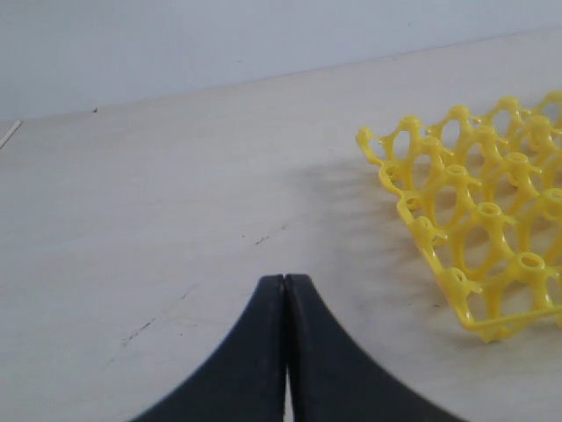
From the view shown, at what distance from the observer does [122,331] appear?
31.6 cm

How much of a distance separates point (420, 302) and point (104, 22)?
1.756 feet

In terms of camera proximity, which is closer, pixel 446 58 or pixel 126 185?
pixel 126 185

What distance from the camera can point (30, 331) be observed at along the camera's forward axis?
33.0 cm

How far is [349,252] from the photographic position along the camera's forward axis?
0.347 m

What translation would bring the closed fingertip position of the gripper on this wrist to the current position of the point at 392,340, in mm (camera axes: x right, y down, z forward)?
(71, 63, 157)

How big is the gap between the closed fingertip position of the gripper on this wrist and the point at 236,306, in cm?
20.7

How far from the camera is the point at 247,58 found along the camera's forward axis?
63.5cm

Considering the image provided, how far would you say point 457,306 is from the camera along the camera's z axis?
10.39 inches

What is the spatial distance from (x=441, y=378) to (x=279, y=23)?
505 mm

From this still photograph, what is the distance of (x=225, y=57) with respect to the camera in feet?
2.070

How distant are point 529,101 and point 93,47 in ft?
1.849

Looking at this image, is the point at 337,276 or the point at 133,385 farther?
the point at 337,276

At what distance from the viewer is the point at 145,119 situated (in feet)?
1.964

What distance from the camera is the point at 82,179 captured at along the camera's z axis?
493 millimetres

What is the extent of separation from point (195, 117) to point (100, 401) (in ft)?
1.271

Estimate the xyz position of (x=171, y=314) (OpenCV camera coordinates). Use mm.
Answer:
(-80, 91, 321)

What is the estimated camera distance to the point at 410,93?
0.556 meters

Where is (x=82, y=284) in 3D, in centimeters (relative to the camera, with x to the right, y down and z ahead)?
(-16.3, 7.7, 36.2)

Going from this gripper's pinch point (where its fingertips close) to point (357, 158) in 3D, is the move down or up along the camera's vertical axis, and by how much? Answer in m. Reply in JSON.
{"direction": "up", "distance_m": 0.066}

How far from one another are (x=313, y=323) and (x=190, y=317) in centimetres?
24.7

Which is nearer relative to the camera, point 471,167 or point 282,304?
point 282,304

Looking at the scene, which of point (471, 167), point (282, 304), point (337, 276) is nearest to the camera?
point (282, 304)

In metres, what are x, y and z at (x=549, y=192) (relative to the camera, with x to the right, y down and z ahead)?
(0.186, 0.000, 0.301)

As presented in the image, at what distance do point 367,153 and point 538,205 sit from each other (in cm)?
14.8

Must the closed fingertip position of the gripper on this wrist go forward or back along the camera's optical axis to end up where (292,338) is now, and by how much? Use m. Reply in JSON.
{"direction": "back", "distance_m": 0.027}

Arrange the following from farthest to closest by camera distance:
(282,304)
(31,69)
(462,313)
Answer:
(31,69) → (462,313) → (282,304)
